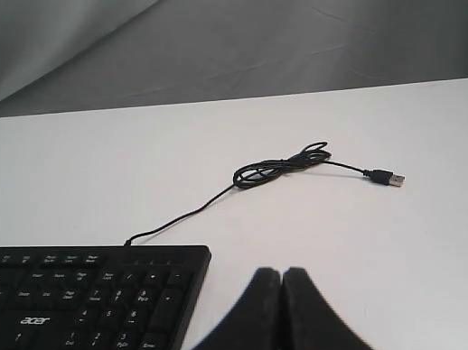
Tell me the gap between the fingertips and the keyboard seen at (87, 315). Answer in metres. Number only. 0.254
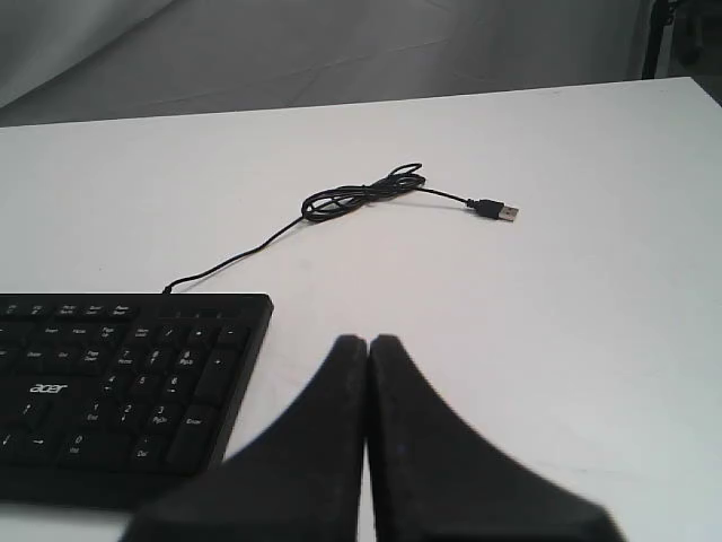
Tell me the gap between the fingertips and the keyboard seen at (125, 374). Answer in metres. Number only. 0.250
